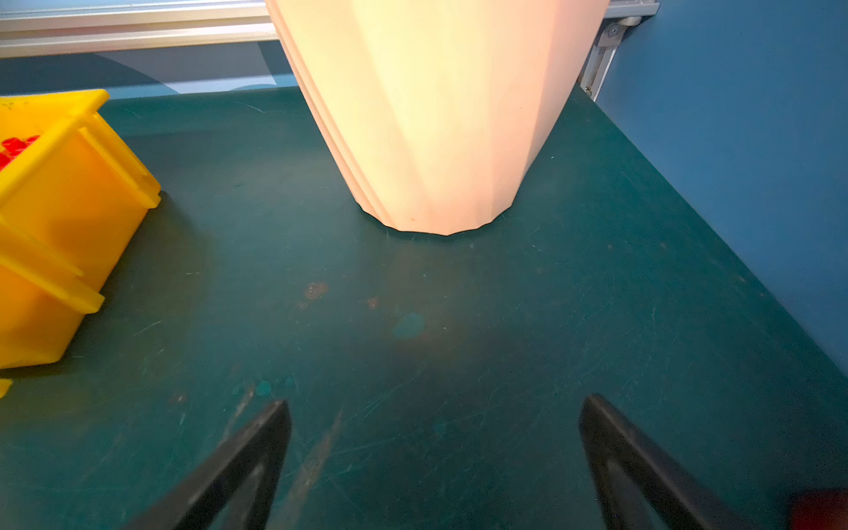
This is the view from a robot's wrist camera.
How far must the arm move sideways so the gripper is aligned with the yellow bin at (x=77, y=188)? left by 23 cm
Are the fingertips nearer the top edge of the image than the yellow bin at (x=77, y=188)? no
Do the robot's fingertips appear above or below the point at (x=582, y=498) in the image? above
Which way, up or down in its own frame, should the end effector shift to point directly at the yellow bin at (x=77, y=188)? up
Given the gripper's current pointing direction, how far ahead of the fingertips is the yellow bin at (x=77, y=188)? 13 cm
